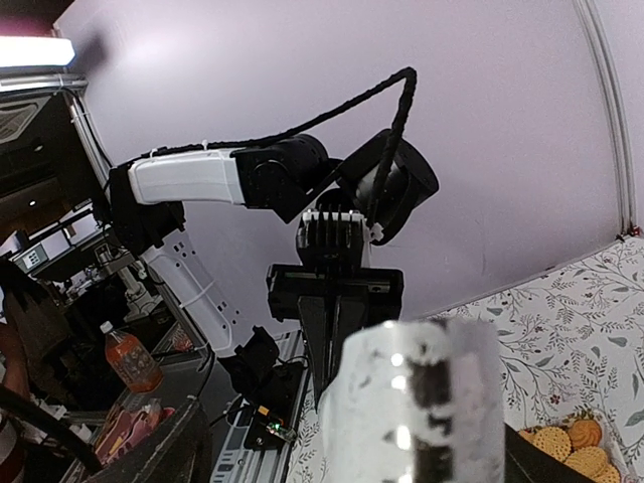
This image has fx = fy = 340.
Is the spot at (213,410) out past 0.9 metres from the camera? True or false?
false

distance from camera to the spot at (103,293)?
3.06 metres

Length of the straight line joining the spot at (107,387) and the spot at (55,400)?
0.49 metres

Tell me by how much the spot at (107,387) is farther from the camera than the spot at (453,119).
1.79 metres

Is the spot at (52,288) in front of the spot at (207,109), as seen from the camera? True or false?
false

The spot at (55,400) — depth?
2.00 metres

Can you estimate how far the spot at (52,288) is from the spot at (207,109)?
3.21 metres

